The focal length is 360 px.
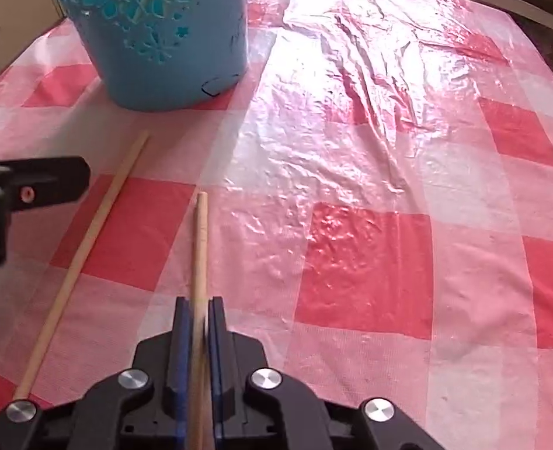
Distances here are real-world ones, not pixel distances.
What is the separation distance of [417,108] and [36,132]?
0.804 feet

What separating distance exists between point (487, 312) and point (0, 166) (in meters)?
0.192

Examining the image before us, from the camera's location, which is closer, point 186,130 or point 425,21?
point 186,130

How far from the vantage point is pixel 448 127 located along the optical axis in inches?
7.62

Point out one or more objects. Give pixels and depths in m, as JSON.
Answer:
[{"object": "basket", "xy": [143, 6], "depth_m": 0.144}]

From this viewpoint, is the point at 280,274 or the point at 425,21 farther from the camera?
the point at 425,21

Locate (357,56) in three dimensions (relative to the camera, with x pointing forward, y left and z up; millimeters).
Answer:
(233, -62, 118)

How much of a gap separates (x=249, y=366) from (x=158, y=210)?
96 millimetres

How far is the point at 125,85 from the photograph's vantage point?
18.7cm

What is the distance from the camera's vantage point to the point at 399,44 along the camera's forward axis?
0.809ft

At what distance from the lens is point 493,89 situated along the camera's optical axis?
0.220 metres

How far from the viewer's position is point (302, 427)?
2.53 inches

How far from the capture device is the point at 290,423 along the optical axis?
65 mm

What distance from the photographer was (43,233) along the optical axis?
14.9 cm

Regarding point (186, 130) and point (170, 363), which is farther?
point (186, 130)

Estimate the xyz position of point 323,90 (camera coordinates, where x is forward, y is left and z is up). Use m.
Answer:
(0.210, -0.031, 0.082)

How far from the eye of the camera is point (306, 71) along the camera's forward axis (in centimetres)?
22.2

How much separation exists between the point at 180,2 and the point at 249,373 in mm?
164
